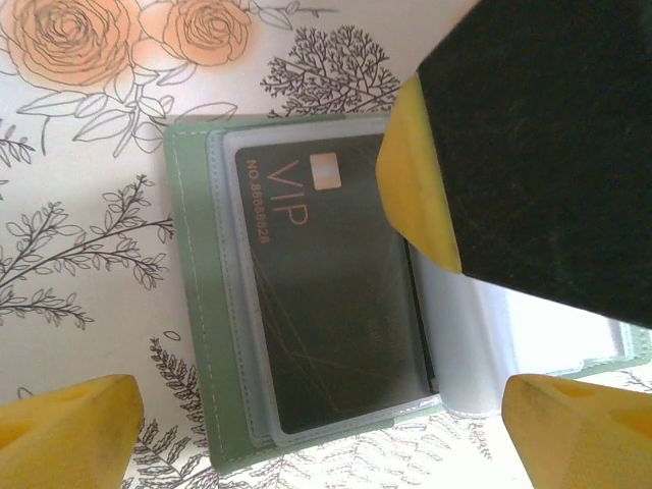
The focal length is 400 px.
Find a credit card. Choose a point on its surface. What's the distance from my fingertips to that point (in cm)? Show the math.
Where the fingertips would meet: at (337, 390), depth ≈ 9.4 cm
Credit card: at (347, 354), depth ≈ 12.1 cm
Forward = object depth − fingertip depth = 12.1 − 9.4 = 2.7 cm
Right of the fingertips ≈ 0.4 cm
Down from the fingertips ≈ -0.1 cm
Straight-line distance = √(forward² + right² + down²) = √(2.7² + 0.4² + (-0.1)²) = 2.7 cm
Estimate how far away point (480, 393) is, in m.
0.119
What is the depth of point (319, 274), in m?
0.120
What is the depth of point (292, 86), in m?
0.135
